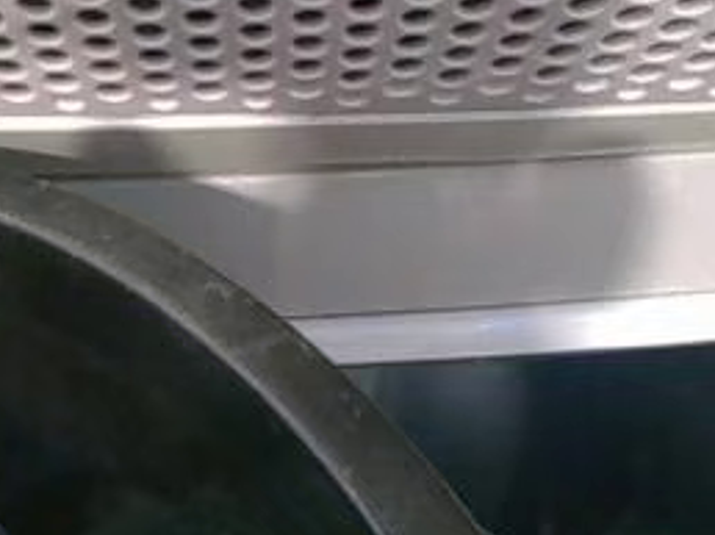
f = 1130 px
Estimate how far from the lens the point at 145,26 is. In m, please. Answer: 0.197 metres from the camera.
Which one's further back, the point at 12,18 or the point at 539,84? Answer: The point at 539,84, I'd say.
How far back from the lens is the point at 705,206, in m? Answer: The depth is 0.273 metres.
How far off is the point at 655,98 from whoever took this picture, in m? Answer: Approximately 0.234 metres.
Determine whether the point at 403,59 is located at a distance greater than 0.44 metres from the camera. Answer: Nope
